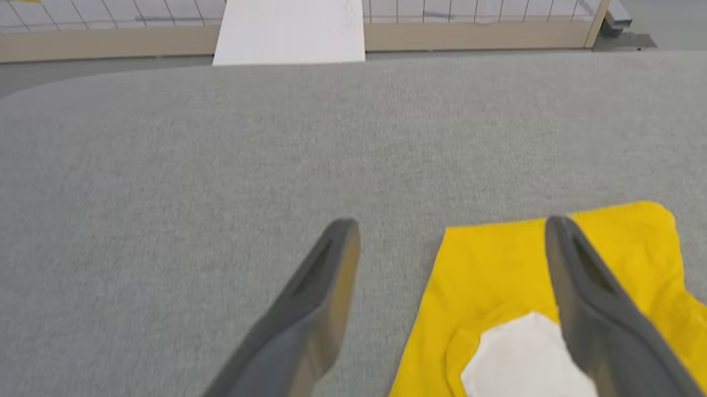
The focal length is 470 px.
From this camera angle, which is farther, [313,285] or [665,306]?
[665,306]

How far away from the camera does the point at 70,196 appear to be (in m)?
0.314

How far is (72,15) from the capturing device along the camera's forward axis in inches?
33.61

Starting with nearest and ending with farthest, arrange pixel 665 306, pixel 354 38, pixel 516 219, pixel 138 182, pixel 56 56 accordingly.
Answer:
1. pixel 665 306
2. pixel 516 219
3. pixel 138 182
4. pixel 354 38
5. pixel 56 56

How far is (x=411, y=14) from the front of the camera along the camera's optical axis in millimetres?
848

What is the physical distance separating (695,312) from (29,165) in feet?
1.361

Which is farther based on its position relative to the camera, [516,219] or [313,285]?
[516,219]

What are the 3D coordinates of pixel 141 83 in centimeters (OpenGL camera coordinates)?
(-15.7, 8.7, -38.0)

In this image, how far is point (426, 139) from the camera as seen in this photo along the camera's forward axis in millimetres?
316

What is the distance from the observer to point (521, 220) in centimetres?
27.0

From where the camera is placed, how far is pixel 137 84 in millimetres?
378

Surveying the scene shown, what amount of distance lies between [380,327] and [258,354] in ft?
0.573

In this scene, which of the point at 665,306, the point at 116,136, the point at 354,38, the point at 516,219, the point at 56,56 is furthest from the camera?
the point at 56,56

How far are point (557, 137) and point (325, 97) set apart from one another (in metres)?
0.170

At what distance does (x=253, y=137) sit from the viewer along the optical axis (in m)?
0.329

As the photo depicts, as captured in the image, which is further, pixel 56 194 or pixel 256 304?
pixel 56 194

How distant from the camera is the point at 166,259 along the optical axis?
0.278 m

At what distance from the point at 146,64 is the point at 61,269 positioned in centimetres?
72.2

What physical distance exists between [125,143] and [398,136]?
181mm

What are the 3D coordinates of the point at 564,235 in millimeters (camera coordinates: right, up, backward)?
(43, -7, -90)

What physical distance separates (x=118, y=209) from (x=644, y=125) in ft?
1.165

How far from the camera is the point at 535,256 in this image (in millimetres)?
251

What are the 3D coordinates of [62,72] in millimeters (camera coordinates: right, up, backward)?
(-511, 224, -908)
